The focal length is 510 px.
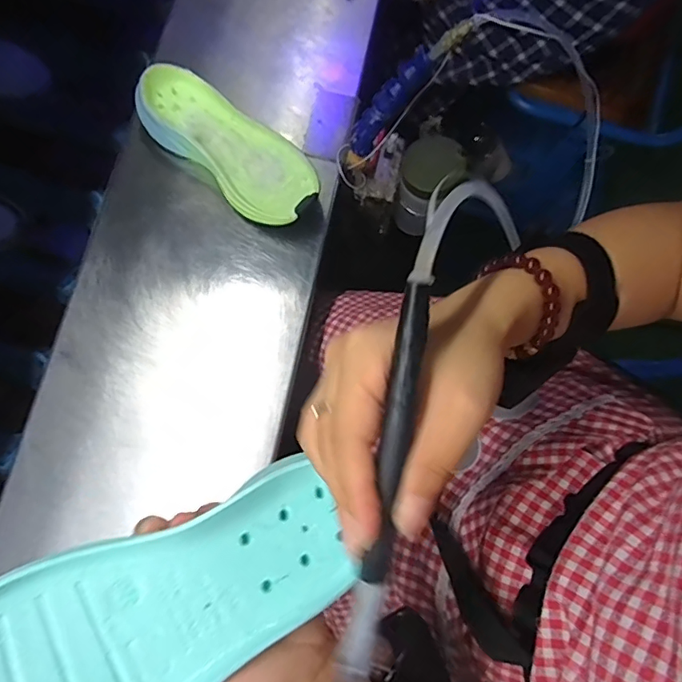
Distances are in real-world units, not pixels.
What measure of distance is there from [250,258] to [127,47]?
0.401 metres

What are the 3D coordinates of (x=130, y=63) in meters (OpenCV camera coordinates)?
(-0.286, -0.377, 0.696)

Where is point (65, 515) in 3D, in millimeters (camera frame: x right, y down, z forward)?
(-252, 160, 468)

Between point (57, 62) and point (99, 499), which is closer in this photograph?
point (99, 499)

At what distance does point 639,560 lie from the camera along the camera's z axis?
0.264 metres

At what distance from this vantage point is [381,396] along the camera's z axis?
0.644 ft

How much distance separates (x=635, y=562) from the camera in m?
0.264

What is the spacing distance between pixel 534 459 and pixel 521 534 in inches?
2.18

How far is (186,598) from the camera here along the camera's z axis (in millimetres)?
243

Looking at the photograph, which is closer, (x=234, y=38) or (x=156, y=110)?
(x=156, y=110)

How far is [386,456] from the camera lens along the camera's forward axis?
0.197 meters

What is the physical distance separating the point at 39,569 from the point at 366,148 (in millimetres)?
465

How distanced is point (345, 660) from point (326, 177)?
1.590ft

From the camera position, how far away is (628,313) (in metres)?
0.306

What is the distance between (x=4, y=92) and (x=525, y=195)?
1.054m

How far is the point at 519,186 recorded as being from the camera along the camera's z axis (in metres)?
1.251

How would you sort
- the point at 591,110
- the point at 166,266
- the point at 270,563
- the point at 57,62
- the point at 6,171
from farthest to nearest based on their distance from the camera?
the point at 57,62
the point at 6,171
the point at 166,266
the point at 591,110
the point at 270,563

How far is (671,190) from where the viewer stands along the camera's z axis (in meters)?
1.138

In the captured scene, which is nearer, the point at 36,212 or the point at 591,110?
the point at 591,110

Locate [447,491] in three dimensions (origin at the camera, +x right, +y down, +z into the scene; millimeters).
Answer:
(84, 119, 405)

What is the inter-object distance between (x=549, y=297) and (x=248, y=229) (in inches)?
14.44

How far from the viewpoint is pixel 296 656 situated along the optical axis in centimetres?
24.6

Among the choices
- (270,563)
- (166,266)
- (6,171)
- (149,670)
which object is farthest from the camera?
(6,171)
